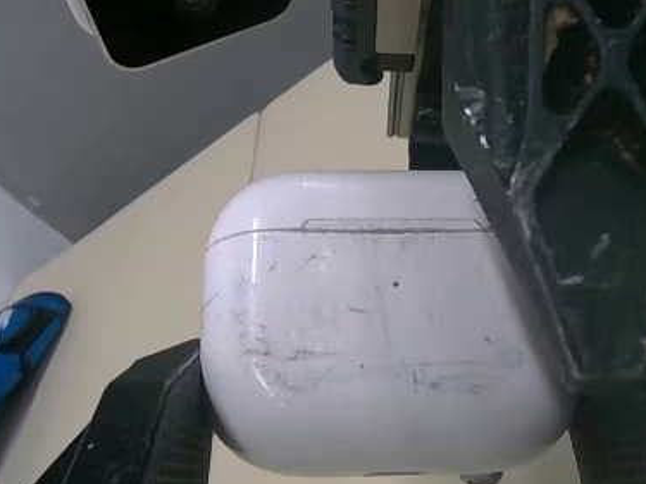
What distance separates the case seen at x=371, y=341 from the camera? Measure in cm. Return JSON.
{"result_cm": 8.0}
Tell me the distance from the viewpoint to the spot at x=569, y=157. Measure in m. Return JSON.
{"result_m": 0.062}
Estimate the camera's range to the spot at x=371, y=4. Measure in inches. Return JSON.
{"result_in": 4.4}
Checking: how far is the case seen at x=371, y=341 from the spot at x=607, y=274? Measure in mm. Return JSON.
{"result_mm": 29}
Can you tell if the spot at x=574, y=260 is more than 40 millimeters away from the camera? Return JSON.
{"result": true}
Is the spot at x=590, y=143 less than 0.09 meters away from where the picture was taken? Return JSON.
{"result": true}
